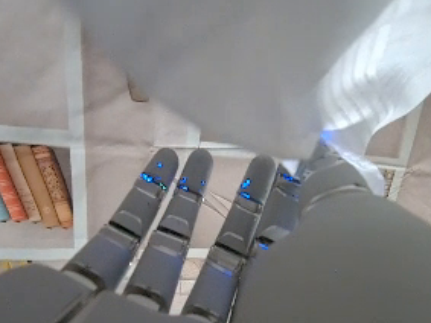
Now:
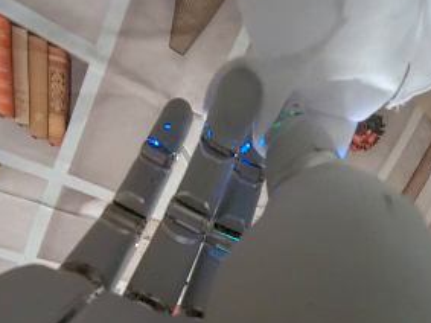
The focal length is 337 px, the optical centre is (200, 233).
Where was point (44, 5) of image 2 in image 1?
[16, 117]
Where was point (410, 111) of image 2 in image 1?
hidden
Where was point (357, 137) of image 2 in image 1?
hidden
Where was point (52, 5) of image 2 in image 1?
[22, 114]
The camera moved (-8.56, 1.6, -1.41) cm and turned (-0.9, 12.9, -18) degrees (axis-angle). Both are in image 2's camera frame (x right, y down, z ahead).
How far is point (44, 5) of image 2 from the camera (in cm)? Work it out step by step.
Same point in image 1: (16, 117)
Lens distortion: small, but non-square pixels can throw off triangulation
Estimated depth ≈ 36.1 cm
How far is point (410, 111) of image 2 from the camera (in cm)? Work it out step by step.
Same point in image 1: hidden, so can't triangulate
Estimated depth ≈ 57.6 cm
